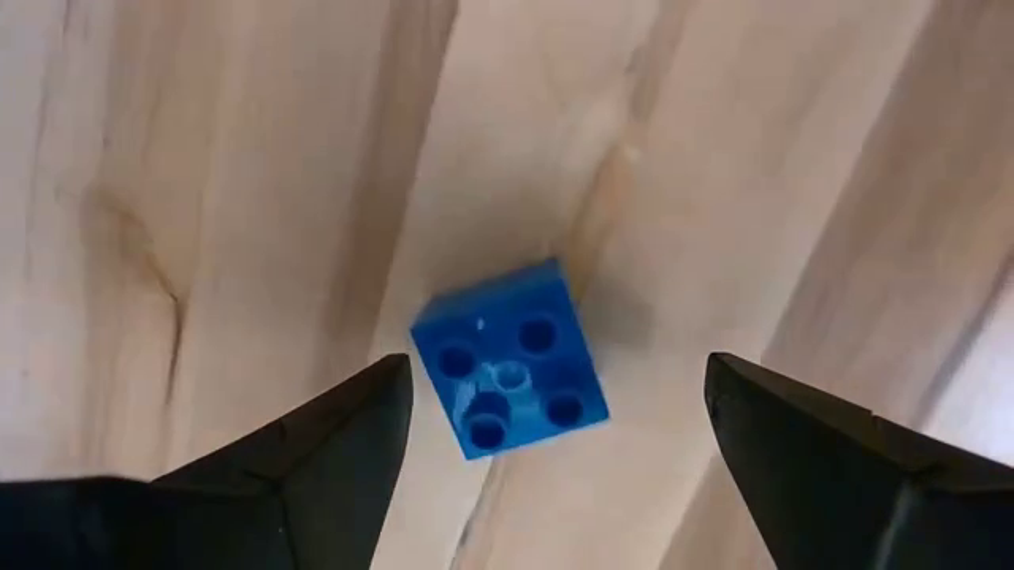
gripper opening for the small blue block	3.0 cm
the small blue block depth from viewpoint	9.9 cm
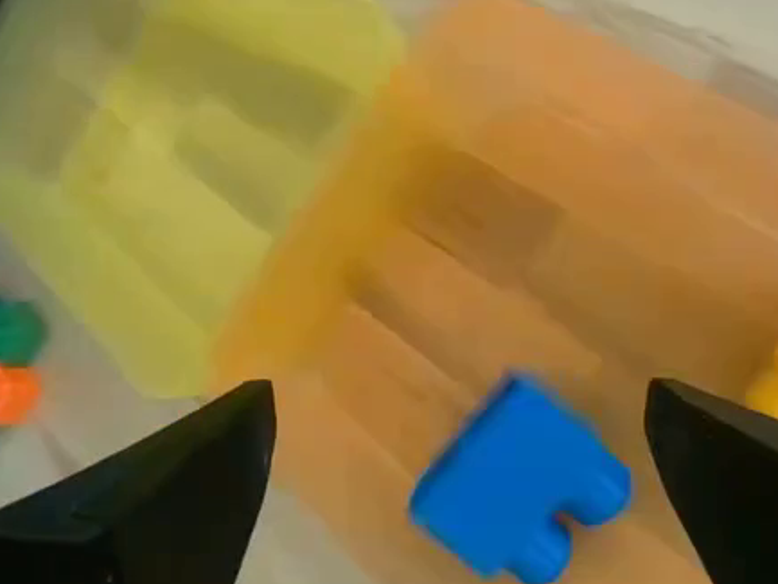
gripper opening for the large blue block	6.4 cm
the large blue block depth from viewpoint	20.2 cm
